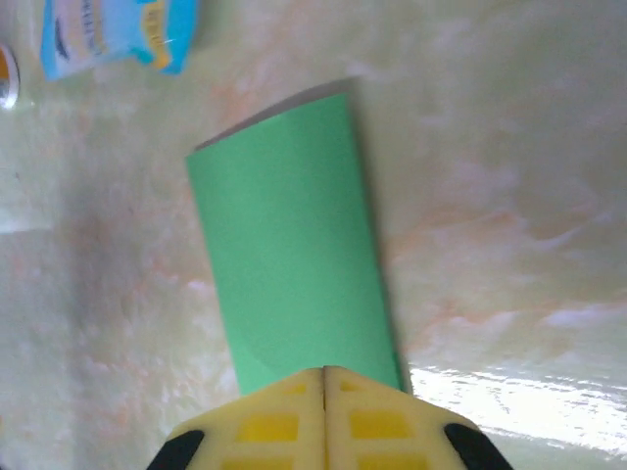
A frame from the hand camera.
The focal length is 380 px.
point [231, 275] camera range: 0.20 meters
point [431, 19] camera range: 0.13 meters
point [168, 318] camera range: 0.24 meters
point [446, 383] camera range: 0.14 meters
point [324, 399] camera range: 0.07 meters
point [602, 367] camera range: 0.11 meters
